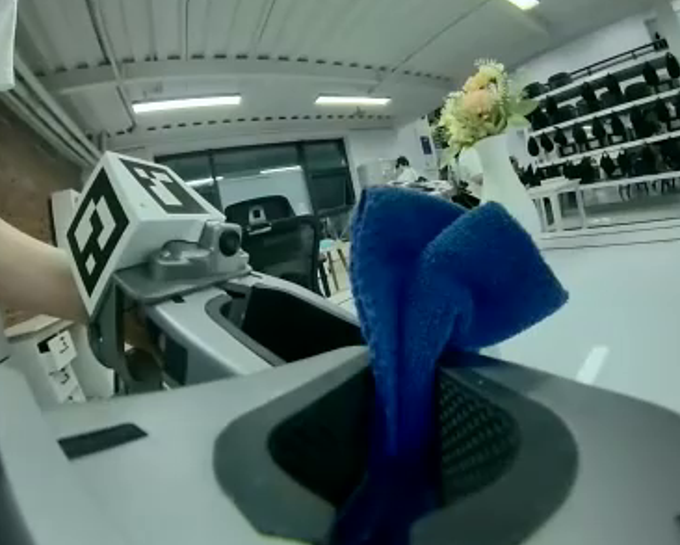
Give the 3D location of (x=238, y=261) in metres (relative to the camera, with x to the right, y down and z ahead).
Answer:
(-0.069, -0.006, 0.193)

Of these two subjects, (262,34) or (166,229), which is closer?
(166,229)

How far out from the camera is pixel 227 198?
14.352ft

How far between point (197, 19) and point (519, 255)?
3.01 meters

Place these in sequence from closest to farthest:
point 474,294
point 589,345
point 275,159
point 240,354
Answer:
point 474,294
point 240,354
point 589,345
point 275,159

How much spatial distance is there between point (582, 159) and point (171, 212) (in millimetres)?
3651

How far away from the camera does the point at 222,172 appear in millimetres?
4307

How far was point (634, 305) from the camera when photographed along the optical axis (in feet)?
0.54

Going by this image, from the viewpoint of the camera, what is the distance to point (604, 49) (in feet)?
5.38

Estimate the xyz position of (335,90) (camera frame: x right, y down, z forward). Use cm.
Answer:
(-16.3, -247.4, 336.9)

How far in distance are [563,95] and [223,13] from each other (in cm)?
363.8

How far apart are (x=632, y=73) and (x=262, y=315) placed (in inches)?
142.47

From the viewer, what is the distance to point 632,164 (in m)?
1.79

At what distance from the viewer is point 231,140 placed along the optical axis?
4.19 m

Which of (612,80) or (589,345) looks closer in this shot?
(589,345)

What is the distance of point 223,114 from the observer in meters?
3.72

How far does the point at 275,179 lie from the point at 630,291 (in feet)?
15.70

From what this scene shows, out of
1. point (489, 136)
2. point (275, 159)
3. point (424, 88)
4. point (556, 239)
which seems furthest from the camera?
point (275, 159)

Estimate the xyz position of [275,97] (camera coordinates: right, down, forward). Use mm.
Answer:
(-989, -2338, 3428)

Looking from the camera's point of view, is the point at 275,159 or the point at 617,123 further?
the point at 275,159

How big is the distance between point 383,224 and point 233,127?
4.95 m

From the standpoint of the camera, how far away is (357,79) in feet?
9.99

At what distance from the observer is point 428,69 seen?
10.274 ft
